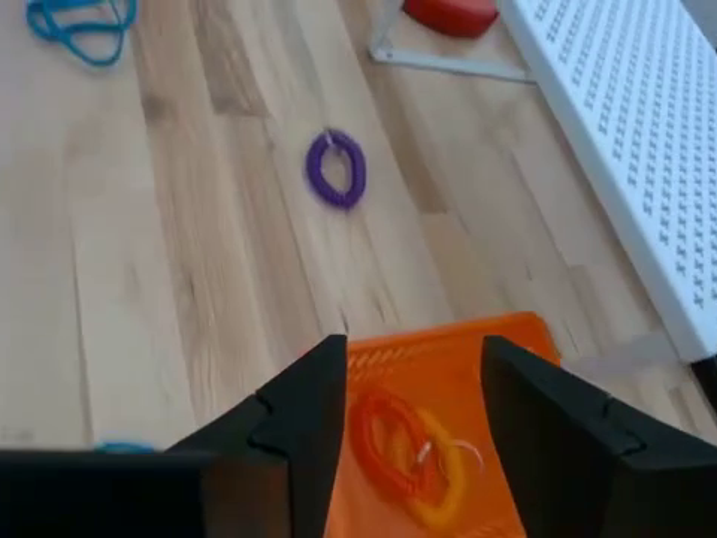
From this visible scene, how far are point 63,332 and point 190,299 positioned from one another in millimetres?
60

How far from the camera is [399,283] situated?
327 mm

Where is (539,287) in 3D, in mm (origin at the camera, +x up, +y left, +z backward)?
(-15, -143, -381)

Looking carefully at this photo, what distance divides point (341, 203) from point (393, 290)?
2.72 inches

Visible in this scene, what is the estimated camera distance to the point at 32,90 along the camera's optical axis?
0.280 metres

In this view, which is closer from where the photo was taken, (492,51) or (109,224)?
(109,224)

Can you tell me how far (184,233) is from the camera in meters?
0.280

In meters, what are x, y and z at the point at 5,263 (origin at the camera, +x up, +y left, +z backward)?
(0.002, 0.170, -0.236)

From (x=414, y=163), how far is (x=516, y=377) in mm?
317

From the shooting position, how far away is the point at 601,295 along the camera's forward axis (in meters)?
0.408

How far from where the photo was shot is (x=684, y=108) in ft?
1.005

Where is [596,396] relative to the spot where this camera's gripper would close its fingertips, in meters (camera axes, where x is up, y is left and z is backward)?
(0.000, -0.023, 0.036)

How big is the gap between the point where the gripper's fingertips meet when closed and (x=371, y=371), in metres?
0.155

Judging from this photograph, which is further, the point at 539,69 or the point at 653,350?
the point at 539,69

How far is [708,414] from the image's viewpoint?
398mm

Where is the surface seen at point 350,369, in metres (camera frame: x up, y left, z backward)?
(-0.051, 0.004, -0.247)

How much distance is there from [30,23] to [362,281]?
25.5 cm

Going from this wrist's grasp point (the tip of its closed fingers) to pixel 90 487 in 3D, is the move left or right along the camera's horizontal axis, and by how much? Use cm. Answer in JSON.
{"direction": "left", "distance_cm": 3.3}

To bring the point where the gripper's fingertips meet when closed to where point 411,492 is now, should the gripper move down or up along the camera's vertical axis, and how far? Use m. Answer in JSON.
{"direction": "down", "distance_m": 0.097}

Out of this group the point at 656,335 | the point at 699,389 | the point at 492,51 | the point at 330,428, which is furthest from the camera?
the point at 492,51

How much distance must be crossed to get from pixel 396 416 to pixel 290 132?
0.207 meters

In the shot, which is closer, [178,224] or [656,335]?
[656,335]

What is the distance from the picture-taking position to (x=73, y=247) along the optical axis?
0.252 meters

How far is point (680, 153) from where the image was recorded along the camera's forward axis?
273 millimetres

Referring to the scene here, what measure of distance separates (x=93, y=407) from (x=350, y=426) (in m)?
0.126

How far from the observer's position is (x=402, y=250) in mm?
340

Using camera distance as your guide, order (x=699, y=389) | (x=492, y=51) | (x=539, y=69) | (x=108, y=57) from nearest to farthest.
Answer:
(x=539, y=69) → (x=108, y=57) → (x=699, y=389) → (x=492, y=51)
